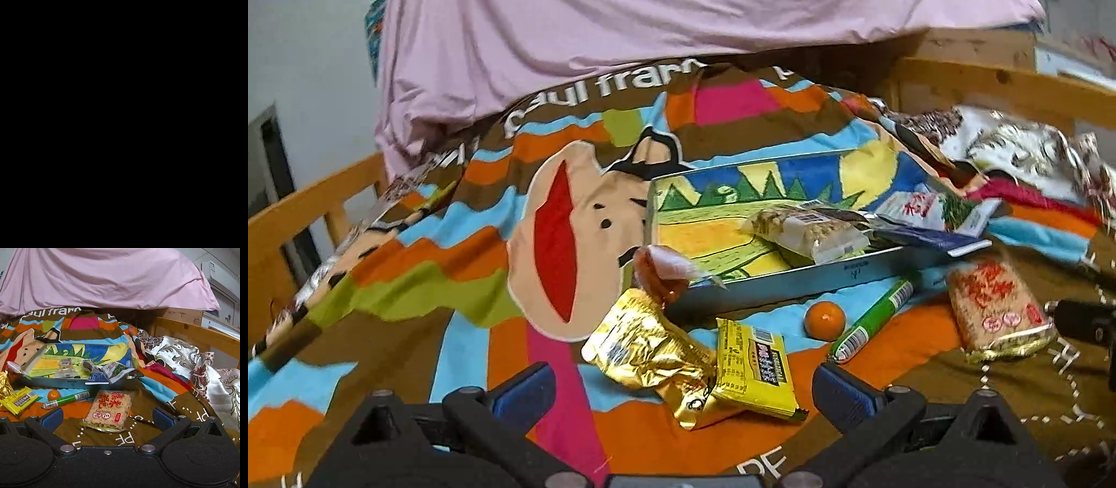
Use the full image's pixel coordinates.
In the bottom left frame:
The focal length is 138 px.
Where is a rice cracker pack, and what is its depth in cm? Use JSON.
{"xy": [109, 410], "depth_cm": 25.5}
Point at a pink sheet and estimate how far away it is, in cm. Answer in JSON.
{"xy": [97, 279], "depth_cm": 65.2}
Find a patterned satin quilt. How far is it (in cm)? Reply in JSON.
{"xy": [180, 353], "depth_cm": 41.7}
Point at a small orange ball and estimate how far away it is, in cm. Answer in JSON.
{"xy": [54, 394], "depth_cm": 31.4}
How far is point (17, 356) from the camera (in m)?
0.455
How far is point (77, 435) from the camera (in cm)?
22.3
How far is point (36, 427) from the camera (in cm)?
7.1
